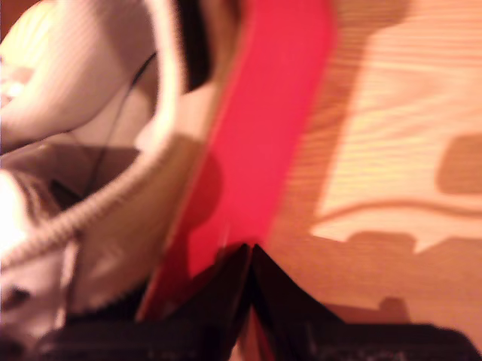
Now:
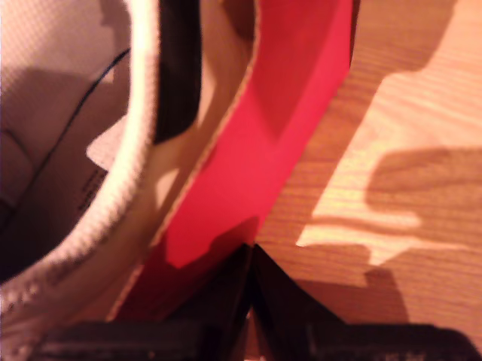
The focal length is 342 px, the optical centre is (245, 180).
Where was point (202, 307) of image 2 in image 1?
on the gripper
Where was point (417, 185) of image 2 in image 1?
[326, 122]
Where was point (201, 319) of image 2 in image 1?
on the gripper
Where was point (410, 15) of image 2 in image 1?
out of view
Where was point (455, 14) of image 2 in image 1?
out of view
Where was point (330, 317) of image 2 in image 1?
on the gripper
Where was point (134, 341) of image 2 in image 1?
on the gripper
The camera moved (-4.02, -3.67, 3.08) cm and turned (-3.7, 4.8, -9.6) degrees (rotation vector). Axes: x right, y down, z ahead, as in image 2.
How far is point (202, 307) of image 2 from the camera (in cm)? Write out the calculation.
In image 1: it moves with the camera, so can't triangulate
Estimated depth ≈ 8.5 cm
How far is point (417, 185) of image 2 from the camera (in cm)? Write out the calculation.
In image 1: (326, 122)
Lens distortion: small
Without the rotation = (326, 122) rotated by (3.7, -4.8, 9.6) degrees = (307, 112)
Parallax in x = 307 − 417 = -110 px
Pixels from centre = 307 − 245 = 62 px
Depth = (focal length × move right − pixels from centre × move ahead) ÷ parallax = (342 × (-4.02) − 62 × 3.08) ÷ (-110) = (-1374.84 − 190.96) ÷ (-110) = -1565.8 ÷ (-110) = 14.2 cm
